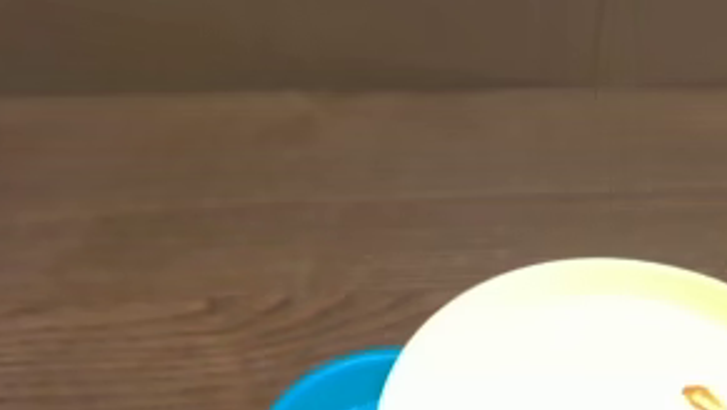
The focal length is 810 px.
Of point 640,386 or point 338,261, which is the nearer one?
point 640,386

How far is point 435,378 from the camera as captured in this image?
302mm

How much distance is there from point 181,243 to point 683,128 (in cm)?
33.5

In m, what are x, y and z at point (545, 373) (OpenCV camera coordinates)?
(0.073, 0.068, 0.319)

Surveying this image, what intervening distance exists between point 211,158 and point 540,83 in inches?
9.82

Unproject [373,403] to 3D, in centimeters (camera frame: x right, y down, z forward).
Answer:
(0.5, 8.0, 33.5)

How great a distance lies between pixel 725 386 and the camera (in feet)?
1.01

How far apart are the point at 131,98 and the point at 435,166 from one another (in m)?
0.24

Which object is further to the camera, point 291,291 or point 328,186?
point 328,186

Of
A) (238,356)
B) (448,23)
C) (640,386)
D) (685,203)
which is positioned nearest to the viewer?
(640,386)

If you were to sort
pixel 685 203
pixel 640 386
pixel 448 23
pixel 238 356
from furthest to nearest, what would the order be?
pixel 448 23 → pixel 685 203 → pixel 238 356 → pixel 640 386

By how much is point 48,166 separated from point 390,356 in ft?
0.95

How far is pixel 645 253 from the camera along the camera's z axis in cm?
41.5

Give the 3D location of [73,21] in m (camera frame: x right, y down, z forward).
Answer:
(-0.203, -0.132, 0.621)

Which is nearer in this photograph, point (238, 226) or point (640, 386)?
point (640, 386)

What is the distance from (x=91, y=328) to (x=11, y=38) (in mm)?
326

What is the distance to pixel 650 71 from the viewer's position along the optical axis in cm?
59.7

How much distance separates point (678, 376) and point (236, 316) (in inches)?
7.93

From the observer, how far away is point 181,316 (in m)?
0.40

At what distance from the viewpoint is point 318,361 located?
14.25 inches

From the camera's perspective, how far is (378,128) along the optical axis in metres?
0.56

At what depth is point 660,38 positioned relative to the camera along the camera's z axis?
0.58 metres

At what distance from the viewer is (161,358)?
372mm
